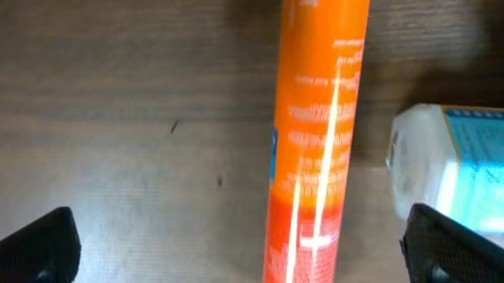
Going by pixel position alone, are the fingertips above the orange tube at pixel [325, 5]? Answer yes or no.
no

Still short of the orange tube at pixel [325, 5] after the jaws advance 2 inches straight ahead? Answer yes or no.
no

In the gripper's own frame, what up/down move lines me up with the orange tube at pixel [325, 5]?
up: 1.9 inches

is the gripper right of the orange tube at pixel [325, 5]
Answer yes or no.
no

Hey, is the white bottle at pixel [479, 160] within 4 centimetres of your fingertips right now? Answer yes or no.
no

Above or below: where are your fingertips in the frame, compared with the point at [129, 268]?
above

